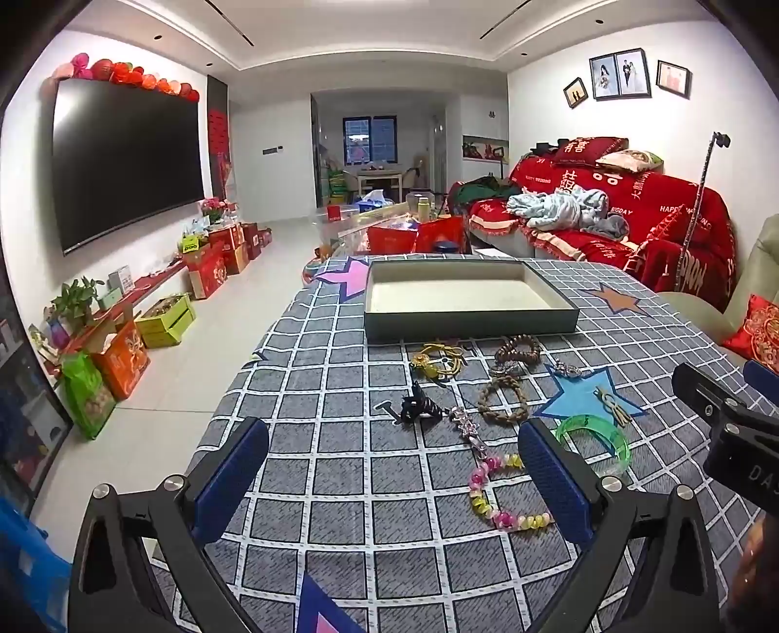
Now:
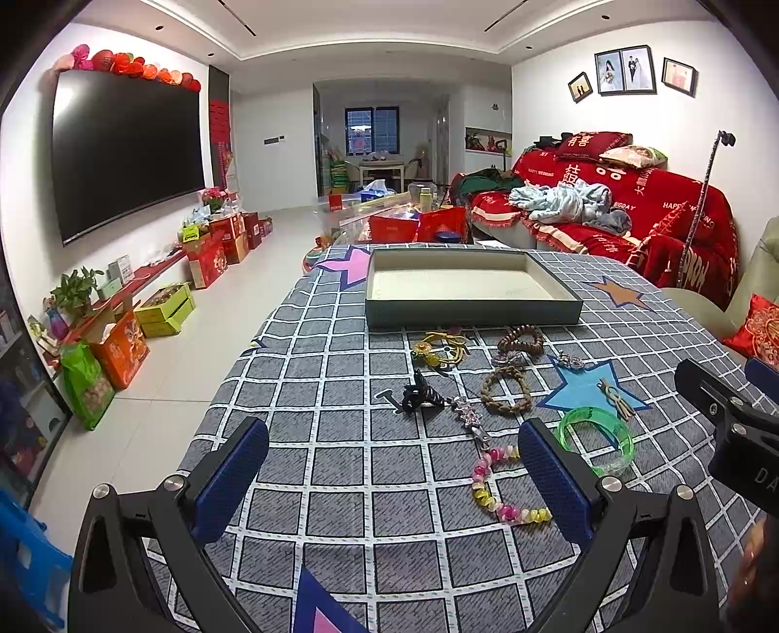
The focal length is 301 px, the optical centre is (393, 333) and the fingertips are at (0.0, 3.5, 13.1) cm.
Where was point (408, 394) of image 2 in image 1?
[407, 405]
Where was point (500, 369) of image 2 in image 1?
[497, 379]
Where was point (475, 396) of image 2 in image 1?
[473, 406]
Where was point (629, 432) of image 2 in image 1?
[626, 438]
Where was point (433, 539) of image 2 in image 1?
[432, 546]
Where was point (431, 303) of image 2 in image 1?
[429, 315]
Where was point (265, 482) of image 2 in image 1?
[268, 492]
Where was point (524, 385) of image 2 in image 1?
[520, 395]
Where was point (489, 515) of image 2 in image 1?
[486, 522]
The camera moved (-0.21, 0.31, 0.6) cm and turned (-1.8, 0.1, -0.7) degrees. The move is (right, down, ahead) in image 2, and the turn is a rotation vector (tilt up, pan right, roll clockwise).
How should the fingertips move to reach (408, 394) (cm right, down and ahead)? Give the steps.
In image 1: (407, 405)
Lens distortion: small
With the camera's turn undone = (407, 405) rotated by (1.8, -0.1, 0.7) degrees = (406, 395)
Parallax in x = 406 - 408 = -2 px, too small to triangulate
Estimated depth ≈ 24.4 cm
Right of the camera = (x - centre x) · depth / focal length = (408 - 393) · 24.4 / 301 = 1.2 cm
Down from the camera = (y - centre y) · depth / focal length = (394 - 333) · 24.4 / 301 = 4.9 cm
From the fingertips = (right, down, depth) - fingertips = (1.2, 4.9, 24.4) - (0.0, 3.5, 13.1) = (1.2, 1.4, 11.3) cm
Would closing now pinch that exact spot? no
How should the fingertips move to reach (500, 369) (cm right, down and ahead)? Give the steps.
In image 1: (497, 379)
Lens distortion: small
With the camera's turn undone = (497, 379) rotated by (1.8, -0.1, 0.7) degrees = (495, 371)
Parallax in x = 495 - 500 = -5 px, too small to triangulate
Estimated depth ≈ 27.8 cm
Right of the camera ≈ 10.5 cm
Down from the camera ≈ 3.5 cm
From the fingertips = (right, down, depth) - fingertips = (10.5, 3.5, 27.8) - (0.0, 3.5, 13.1) = (10.5, 0.0, 14.7) cm
Would closing now pinch that exact spot? no
